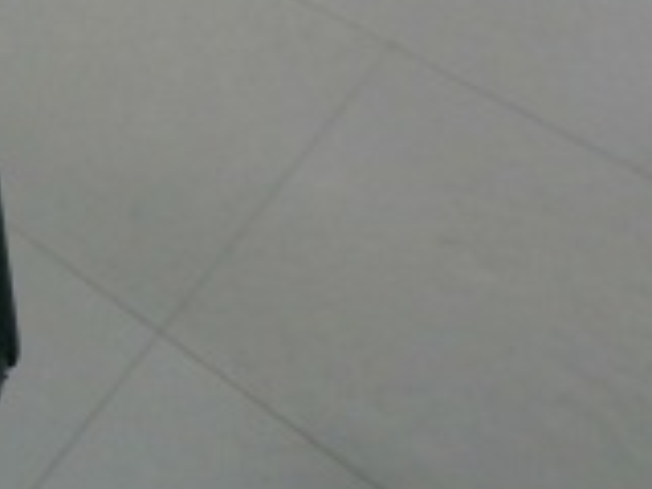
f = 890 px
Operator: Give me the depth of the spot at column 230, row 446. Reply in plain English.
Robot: The spot at column 230, row 446 sits 18.8cm from the camera.
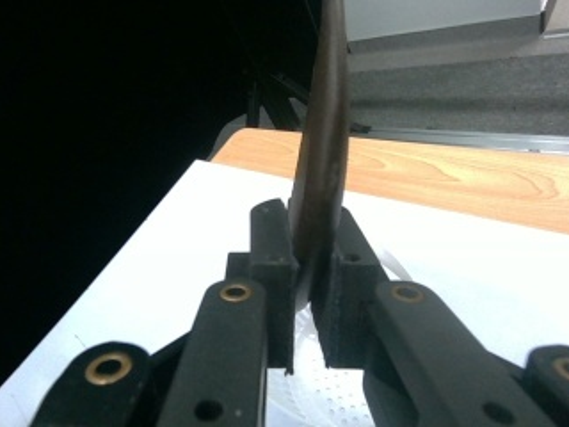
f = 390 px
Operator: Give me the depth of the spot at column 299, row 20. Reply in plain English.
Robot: The spot at column 299, row 20 sits 128.9cm from the camera.
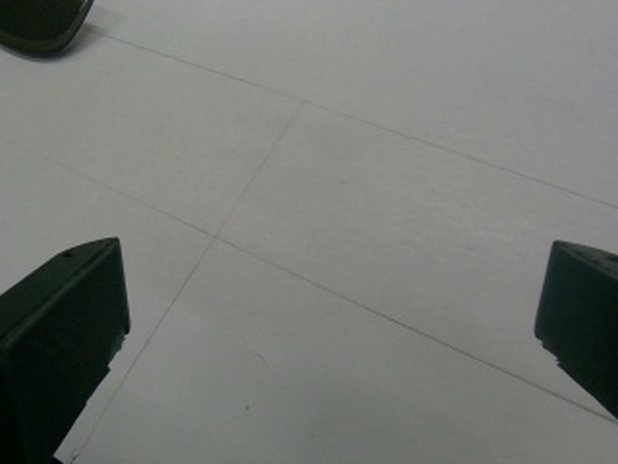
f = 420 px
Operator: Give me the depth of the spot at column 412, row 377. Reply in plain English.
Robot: The spot at column 412, row 377 sits 16.8cm from the camera.
